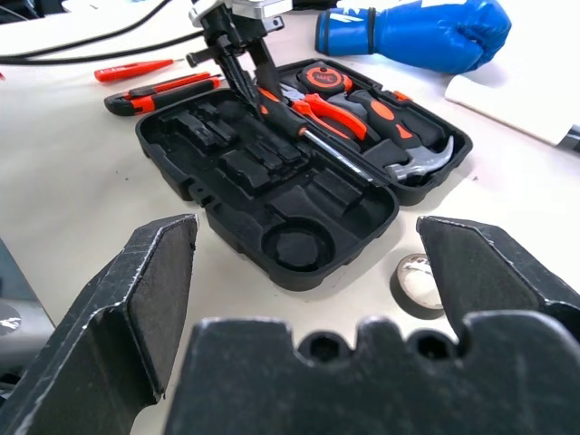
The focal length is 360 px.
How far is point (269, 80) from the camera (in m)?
0.377
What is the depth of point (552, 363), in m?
0.045
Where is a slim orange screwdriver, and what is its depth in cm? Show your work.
Pixel: (137, 68)
Edge pixels: (95, 78), (173, 62)
Span in the image = sqrt((173 - 95)^2 + (78 - 62)^2) = 80 px
Real span ≈ 10.1 cm
Depth = focal length * real span / span in the image = 360 * 10.1 / 80 = 45.5 cm
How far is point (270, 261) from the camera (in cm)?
26.1
